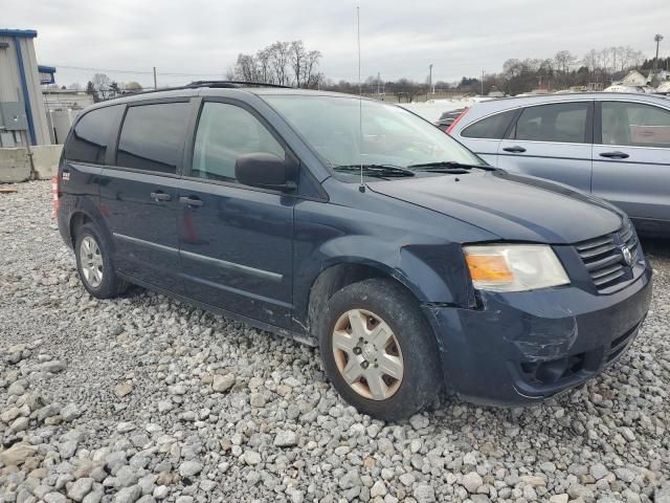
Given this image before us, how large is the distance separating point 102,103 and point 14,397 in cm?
265

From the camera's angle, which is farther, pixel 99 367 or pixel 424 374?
pixel 99 367

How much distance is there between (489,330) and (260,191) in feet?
5.01

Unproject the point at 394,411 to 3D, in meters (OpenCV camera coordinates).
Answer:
(0.29, 0.78, 2.66)

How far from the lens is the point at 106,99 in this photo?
483cm

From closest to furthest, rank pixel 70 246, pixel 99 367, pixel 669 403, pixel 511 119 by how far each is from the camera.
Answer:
pixel 669 403, pixel 99 367, pixel 70 246, pixel 511 119

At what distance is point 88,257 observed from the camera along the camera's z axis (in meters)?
4.65

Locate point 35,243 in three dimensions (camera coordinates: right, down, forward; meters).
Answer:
(-3.72, -0.10, 6.70)

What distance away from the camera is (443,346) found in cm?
246

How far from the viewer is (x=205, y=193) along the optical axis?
11.1 feet

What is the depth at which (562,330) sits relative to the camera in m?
2.30

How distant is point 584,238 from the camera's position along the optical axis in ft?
8.29

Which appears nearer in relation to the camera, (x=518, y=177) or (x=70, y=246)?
(x=518, y=177)

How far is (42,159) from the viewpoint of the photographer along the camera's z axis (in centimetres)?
1235

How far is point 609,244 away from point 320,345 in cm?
155

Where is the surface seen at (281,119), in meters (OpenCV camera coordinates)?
(-0.31, -0.76, 3.13)

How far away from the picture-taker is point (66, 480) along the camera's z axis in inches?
93.1

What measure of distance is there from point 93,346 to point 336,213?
6.95 feet

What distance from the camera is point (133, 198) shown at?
395 cm

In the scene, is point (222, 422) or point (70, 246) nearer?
point (222, 422)

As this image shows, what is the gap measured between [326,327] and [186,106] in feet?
6.25

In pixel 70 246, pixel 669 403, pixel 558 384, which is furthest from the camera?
pixel 70 246

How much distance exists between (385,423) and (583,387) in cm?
116
